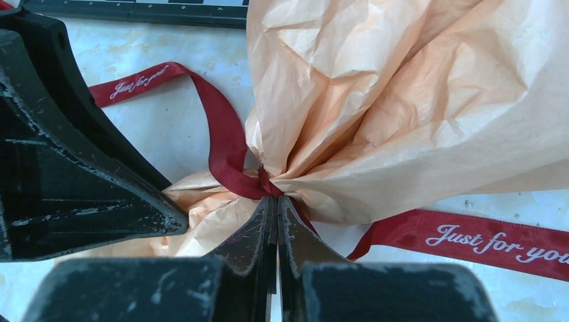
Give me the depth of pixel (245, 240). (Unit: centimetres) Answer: Somewhere near 8.9 centimetres.
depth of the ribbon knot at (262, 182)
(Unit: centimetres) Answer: Its depth is about 14.8 centimetres.
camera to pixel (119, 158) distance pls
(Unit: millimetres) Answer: Roughly 153 millimetres.
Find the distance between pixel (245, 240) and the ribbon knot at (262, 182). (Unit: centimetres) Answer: Straight line: 6.1 centimetres.
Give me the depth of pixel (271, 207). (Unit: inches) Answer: The depth is 4.9 inches.
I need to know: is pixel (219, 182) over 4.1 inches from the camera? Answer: yes
